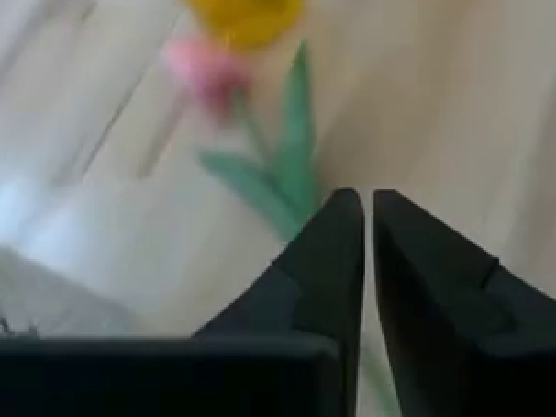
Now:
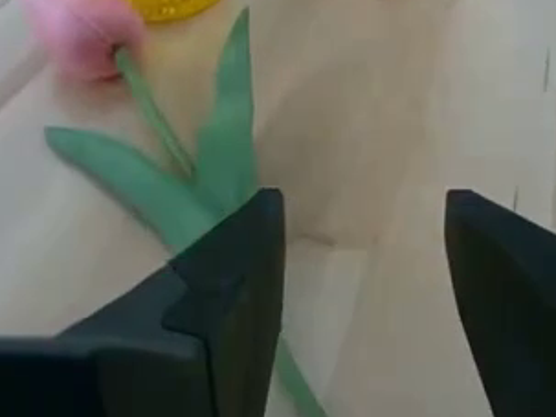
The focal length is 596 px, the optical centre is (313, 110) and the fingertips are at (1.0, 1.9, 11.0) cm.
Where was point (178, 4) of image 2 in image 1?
[268, 26]
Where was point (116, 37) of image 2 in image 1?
[224, 80]
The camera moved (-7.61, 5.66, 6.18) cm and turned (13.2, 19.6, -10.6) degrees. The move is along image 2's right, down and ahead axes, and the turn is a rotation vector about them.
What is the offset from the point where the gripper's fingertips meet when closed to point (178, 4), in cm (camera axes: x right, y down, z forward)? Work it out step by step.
Same point in image 1: (268, 26)
Lens distortion: small
Corrected for the turn = (268, 26) rotated by (-13.2, -19.6, 10.6) degrees = (55, 136)
Shift in y = 136 − 4 = 132 px
Pixels from centre = 136 − 110 = 26 px
Depth = (focal length × move down − pixels from centre × move ahead) ÷ shift = (596 × 5.66 − 26 × 6.18) ÷ 132 = (3373.36 − 160.68) ÷ 132 = 3212.68 ÷ 132 = 24.3 cm
Right of the camera = (x − centre x) × depth ÷ focal length = (178 − 313) × 24.3 ÷ 596 = -5.5 cm
Down from the camera = (y − centre y) × depth ÷ focal length = (4 − 110) × 24.3 ÷ 596 = -4.3 cm
From the fingertips = (right, down, depth) − fingertips = (-5.5, -4.3, 24.3) − (1.0, 1.9, 11.0) = (-6.5, -6.2, 13.3) cm
If I closed now, would that point be between the fingertips? no
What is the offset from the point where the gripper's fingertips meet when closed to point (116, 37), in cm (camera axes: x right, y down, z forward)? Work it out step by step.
Same point in image 1: (224, 80)
Lens distortion: small
Corrected for the turn = (224, 80) rotated by (-13.2, -19.6, 10.6) degrees = (-13, 185)
Shift in y = 185 − 37 = 148 px
Pixels from centre = 185 − 110 = 75 px
Depth = (focal length × move down − pixels from centre × move ahead) ÷ shift = (596 × 5.66 − 75 × 6.18) ÷ 148 = (3373.36 − 463.5) ÷ 148 = 2909.86 ÷ 148 = 19.7 cm
Right of the camera = (x − centre x) × depth ÷ focal length = (116 − 313) × 19.7 ÷ 596 = -6.5 cm
Down from the camera = (y − centre y) × depth ÷ focal length = (37 − 110) × 19.7 ÷ 596 = -2.4 cm
From the fingertips = (right, down, depth) − fingertips = (-6.5, -2.4, 19.7) − (1.0, 1.9, 11.0) = (-7.5, -4.3, 8.7) cm
If I closed now, would that point be between the fingertips? no
